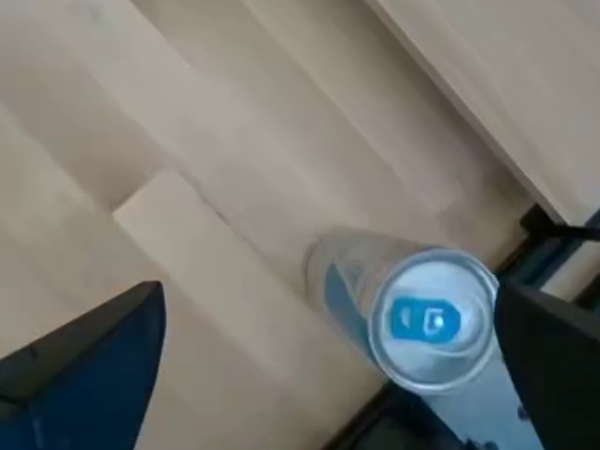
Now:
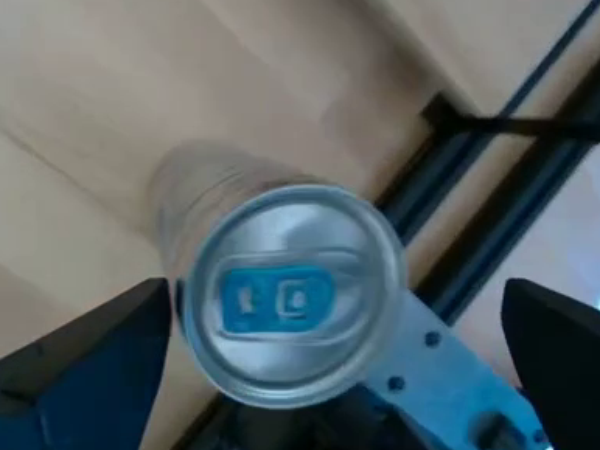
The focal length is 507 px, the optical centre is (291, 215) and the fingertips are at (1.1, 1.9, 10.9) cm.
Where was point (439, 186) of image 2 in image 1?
[537, 277]
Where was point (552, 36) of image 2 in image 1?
out of view
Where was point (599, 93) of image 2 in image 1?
out of view
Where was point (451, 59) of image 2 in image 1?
[546, 180]
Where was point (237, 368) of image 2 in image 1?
[396, 365]
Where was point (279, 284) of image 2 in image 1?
[426, 310]
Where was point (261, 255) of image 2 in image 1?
[419, 291]
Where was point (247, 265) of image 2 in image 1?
[409, 296]
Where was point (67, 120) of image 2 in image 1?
[257, 202]
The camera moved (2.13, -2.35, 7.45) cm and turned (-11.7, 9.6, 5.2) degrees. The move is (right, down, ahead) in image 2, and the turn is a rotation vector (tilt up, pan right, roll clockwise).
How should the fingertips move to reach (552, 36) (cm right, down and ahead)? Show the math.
Match in image 1: out of view, so can't triangulate
Estimated depth ≈ 22.5 cm
Right of the camera ≈ 11.7 cm
Down from the camera ≈ -8.1 cm
From the fingertips = (right, down, depth) − fingertips = (11.7, -8.1, 22.5) − (1.1, 1.9, 10.9) = (10.6, -10.0, 11.6) cm
Between the fingers? no
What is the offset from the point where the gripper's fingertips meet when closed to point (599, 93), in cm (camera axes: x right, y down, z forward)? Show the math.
Match in image 1: out of view, so can't triangulate
Estimated depth ≈ 28.4 cm
Right of the camera ≈ 17.5 cm
Down from the camera ≈ -6.9 cm
From the fingertips = (right, down, depth) − fingertips = (17.5, -6.9, 28.4) − (1.1, 1.9, 10.9) = (16.4, -8.8, 17.5) cm
Between the fingers? no
